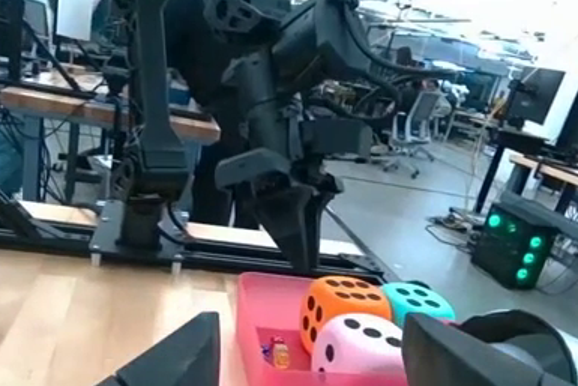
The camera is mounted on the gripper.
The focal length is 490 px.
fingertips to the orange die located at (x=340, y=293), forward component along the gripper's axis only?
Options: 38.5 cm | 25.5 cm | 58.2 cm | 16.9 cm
38.5 cm
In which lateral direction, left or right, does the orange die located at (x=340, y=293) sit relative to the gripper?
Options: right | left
right
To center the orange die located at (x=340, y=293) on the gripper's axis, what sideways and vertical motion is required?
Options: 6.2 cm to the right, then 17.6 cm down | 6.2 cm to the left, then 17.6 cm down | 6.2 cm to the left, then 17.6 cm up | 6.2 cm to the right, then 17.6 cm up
6.2 cm to the right, then 17.6 cm down
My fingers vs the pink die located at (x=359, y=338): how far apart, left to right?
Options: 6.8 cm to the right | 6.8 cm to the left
6.8 cm to the right
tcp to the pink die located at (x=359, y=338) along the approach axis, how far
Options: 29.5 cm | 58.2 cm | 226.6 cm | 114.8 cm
29.5 cm
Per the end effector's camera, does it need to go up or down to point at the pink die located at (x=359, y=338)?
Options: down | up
down
